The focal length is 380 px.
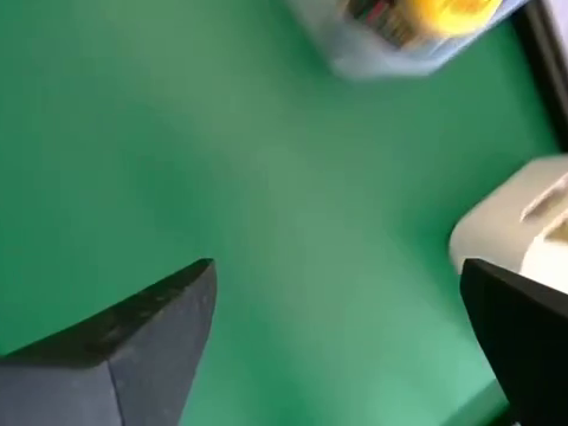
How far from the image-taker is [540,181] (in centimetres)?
27.9

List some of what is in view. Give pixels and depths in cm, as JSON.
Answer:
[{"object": "green mat", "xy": [336, 344], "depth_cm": 30.2}]

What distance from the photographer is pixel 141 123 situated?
0.247m

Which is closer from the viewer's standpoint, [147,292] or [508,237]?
[147,292]

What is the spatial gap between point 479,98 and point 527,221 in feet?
0.361

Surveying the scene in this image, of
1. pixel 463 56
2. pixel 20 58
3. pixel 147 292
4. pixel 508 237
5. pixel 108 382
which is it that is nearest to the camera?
pixel 108 382

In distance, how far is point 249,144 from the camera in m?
0.264

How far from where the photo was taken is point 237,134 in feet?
0.857

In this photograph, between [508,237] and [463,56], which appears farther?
[463,56]

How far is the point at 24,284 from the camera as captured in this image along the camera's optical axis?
24.5 cm

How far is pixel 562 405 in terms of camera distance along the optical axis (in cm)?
7.1

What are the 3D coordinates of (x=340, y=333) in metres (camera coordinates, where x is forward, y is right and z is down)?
(0.301, 0.045, 0.095)

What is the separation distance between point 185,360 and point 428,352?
292mm

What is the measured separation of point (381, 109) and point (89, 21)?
19.8 cm

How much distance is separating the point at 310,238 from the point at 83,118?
167 millimetres

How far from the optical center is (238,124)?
26.0 centimetres

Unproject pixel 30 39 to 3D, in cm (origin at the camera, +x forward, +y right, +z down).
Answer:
(22.7, -14.5, -9.9)

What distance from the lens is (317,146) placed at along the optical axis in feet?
0.902
